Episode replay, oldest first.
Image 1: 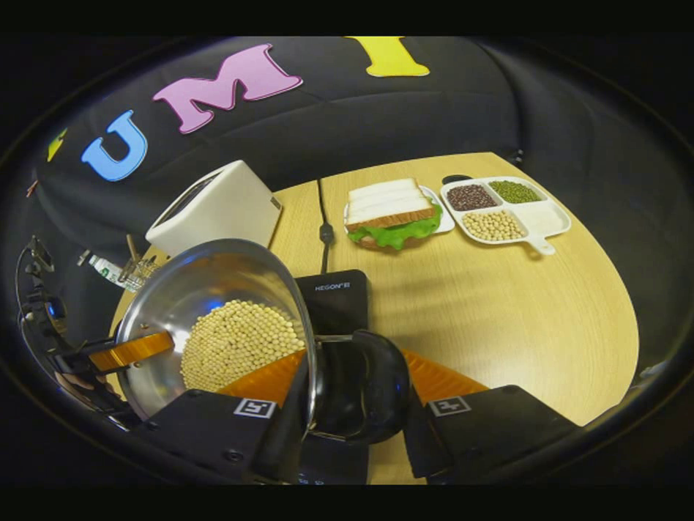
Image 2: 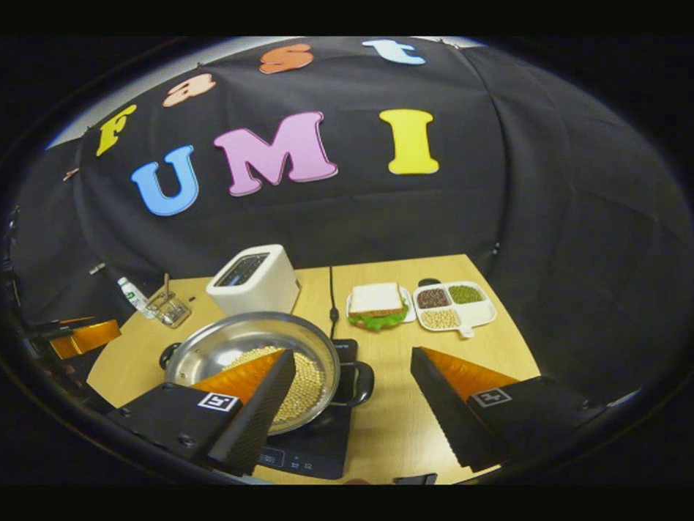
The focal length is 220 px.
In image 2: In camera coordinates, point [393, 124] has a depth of 52.4 cm.
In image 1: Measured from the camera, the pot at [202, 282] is 21.1 cm away.
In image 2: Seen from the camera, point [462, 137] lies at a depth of 52.7 cm.
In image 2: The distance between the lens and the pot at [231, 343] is 30.0 cm.
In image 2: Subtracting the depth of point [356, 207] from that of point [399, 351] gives -35.5 cm.
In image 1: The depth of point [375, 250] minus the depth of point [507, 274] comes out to 7.6 cm.
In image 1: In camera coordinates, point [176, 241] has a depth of 22.7 cm.
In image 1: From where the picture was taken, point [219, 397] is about 6.1 cm away.
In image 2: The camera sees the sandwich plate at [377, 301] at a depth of 40.1 cm.
